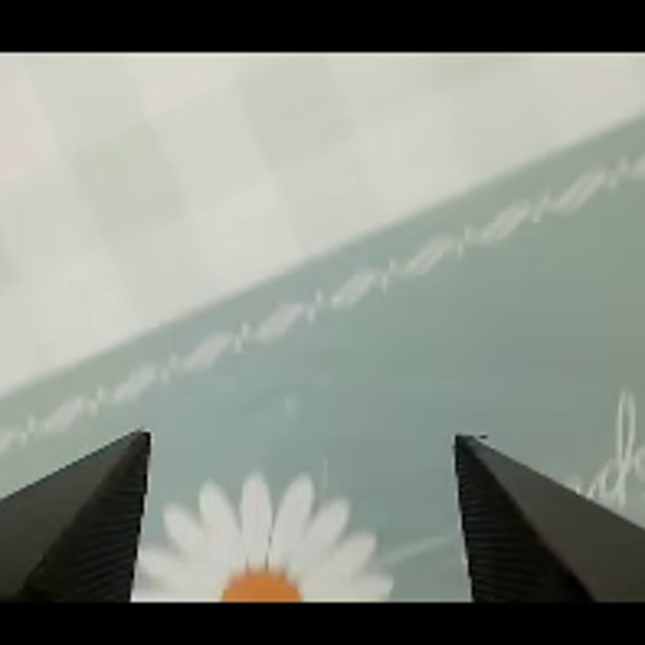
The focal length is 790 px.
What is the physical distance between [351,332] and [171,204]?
9.5 centimetres

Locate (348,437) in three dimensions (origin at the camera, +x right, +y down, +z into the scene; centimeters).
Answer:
(1.2, 5.0, 34.5)

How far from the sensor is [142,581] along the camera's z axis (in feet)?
1.143

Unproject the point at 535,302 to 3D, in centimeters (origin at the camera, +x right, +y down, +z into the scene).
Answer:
(9.2, -0.8, 34.1)

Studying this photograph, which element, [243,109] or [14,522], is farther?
[243,109]

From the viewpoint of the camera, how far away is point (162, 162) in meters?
0.334

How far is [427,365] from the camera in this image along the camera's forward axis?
343mm

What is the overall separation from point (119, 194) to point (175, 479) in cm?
12.7

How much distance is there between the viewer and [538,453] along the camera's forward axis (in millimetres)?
346

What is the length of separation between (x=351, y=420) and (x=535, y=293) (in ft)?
0.317

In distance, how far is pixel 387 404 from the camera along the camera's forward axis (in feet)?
1.129

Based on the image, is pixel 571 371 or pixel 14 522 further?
pixel 571 371

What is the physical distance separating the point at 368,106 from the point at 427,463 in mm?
156

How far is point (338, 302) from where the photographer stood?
1.118 feet

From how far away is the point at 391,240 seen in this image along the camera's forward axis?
33.9 cm

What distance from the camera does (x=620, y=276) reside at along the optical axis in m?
0.340

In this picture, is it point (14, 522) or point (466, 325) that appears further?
point (466, 325)

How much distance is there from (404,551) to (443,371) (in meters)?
0.083

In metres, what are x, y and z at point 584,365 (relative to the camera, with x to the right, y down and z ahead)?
(0.114, 0.019, 0.343)

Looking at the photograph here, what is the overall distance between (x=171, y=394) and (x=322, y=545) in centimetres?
9.5

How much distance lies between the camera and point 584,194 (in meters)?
0.337
